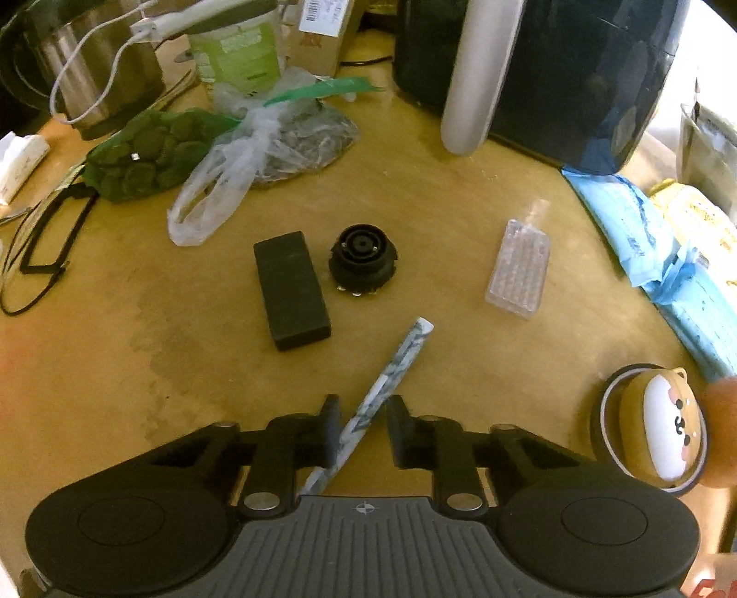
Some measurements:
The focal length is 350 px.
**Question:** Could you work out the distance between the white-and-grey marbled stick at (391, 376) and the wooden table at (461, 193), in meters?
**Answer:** Close to 0.150 m.

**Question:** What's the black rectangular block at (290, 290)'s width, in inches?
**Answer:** About 1.3 in across.

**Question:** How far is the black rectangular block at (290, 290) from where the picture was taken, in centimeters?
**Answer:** Close to 18.4 cm.

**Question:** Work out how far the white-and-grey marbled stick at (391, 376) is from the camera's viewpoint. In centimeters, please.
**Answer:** The white-and-grey marbled stick at (391, 376) sits about 16.4 cm away.

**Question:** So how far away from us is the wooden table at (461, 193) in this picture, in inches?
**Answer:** That's 9.2 in.

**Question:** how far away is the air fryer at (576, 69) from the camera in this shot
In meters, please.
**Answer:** I'd say 0.162 m.

